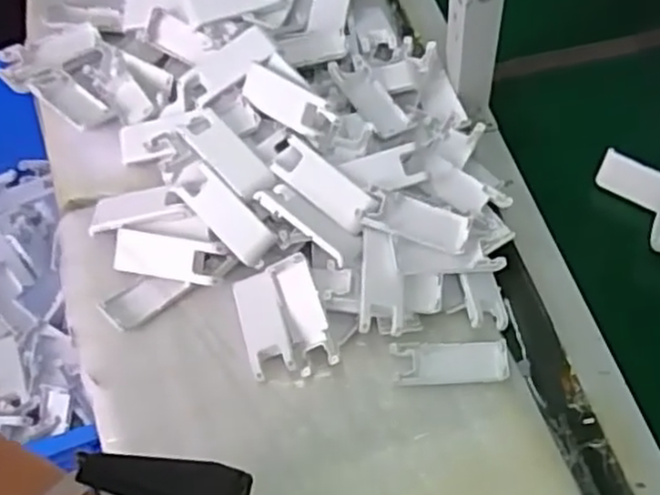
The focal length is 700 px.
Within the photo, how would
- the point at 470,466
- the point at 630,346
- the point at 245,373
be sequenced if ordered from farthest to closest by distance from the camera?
the point at 630,346, the point at 245,373, the point at 470,466

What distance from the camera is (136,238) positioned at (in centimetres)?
68.9

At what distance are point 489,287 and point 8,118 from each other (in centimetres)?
65.3

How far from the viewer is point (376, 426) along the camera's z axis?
586 millimetres

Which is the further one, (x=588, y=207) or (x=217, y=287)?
(x=588, y=207)

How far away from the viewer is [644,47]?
82.0 centimetres

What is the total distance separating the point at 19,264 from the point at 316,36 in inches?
17.17

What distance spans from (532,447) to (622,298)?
0.267 m

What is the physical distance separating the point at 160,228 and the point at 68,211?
0.373ft

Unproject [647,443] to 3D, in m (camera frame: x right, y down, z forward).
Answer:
(0.278, 0.171, 0.562)

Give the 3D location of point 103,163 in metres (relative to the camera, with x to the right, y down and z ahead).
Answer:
(-0.217, -0.075, 0.768)

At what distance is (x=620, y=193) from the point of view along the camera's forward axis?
2.335ft

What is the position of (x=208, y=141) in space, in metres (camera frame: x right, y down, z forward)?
(-0.105, -0.090, 0.696)

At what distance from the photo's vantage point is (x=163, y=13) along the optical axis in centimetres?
80.9

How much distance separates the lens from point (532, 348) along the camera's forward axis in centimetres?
62.1

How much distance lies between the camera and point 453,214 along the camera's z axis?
65.5 centimetres

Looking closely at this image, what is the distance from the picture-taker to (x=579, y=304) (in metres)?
0.640

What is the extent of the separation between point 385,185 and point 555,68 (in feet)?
0.987

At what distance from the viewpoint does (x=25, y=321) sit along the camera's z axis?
0.849m

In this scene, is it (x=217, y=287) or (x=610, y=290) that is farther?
(x=610, y=290)

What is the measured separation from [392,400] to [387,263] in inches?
4.84

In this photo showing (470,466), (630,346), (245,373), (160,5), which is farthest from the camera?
(160,5)

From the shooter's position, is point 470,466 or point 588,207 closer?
point 470,466
